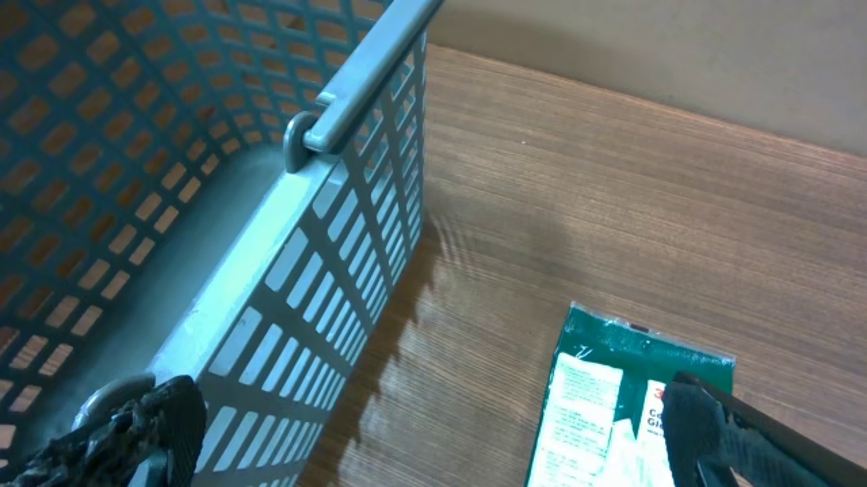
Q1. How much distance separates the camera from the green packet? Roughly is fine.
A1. 14 inches.

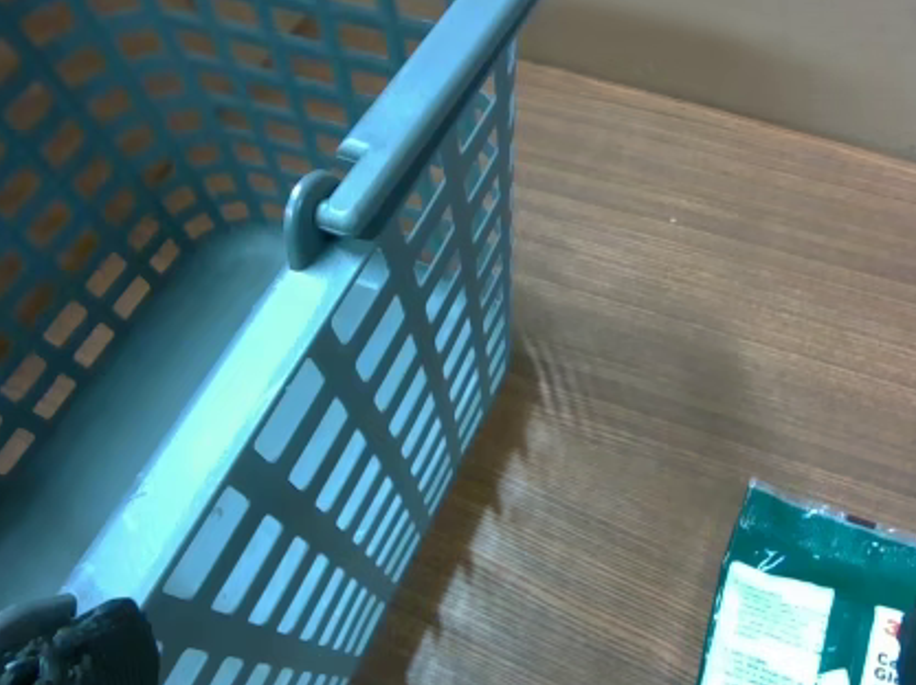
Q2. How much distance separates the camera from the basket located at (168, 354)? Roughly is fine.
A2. 17 inches.

